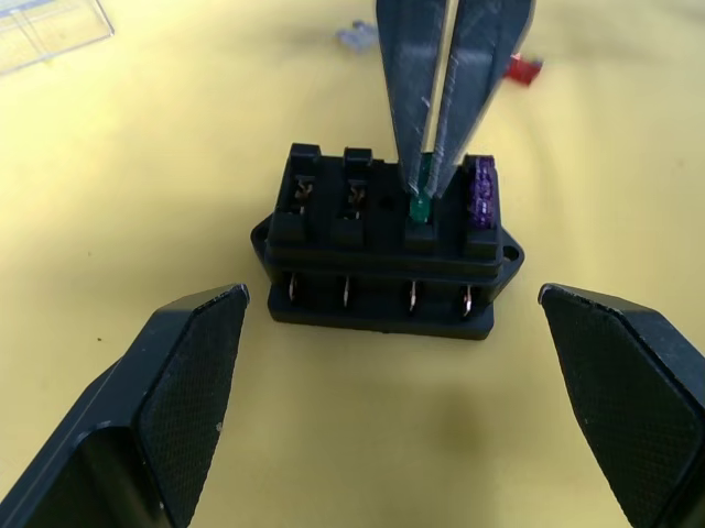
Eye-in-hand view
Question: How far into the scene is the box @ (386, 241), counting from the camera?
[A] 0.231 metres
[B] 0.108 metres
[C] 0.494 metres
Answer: B

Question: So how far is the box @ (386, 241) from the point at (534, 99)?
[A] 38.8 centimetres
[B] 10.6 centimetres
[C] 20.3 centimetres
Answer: B

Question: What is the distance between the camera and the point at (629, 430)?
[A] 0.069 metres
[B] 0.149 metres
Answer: A

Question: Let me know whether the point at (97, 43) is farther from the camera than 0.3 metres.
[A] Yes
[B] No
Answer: B

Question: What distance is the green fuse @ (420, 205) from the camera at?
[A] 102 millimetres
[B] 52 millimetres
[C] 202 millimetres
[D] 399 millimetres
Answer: A

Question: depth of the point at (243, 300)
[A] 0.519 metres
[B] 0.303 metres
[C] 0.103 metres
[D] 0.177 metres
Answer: C

